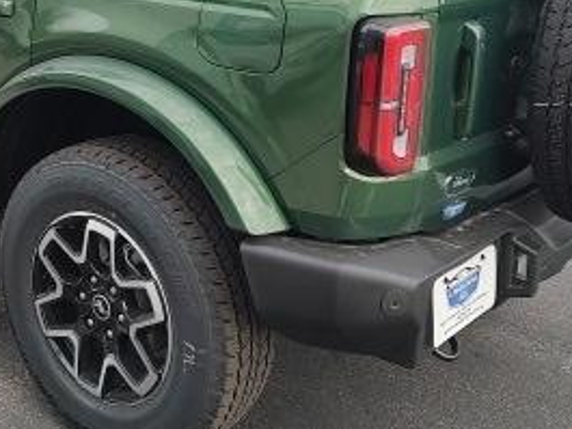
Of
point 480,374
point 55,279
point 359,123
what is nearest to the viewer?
point 359,123

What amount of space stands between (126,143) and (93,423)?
2.49 ft

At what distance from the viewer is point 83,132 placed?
2995 millimetres

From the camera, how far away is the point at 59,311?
9.29ft

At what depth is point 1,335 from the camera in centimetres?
332

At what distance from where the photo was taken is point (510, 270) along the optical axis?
8.60 feet

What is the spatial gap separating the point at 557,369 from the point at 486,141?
3.69 ft

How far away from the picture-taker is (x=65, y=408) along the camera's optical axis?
9.21 feet

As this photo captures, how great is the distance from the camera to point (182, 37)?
2342mm

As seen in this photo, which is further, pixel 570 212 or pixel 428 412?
pixel 428 412

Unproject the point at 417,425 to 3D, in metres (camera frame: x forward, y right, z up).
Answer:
(3.03, 0.36, -0.59)

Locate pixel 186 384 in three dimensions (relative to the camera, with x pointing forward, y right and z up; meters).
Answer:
(2.52, -0.25, -0.41)

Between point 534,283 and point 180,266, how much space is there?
2.96ft

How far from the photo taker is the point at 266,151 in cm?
233

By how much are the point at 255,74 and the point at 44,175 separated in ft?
2.42

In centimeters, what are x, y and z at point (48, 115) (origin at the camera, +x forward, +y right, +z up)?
(289, -69, 29)

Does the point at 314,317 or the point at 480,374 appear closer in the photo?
the point at 314,317

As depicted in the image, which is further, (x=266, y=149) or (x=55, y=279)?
(x=55, y=279)

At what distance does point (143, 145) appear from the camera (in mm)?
2617

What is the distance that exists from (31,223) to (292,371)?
993 millimetres

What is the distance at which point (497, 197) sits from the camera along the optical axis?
8.95 feet

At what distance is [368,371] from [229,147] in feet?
3.93

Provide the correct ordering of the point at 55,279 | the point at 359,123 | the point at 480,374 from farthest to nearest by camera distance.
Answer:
the point at 480,374
the point at 55,279
the point at 359,123
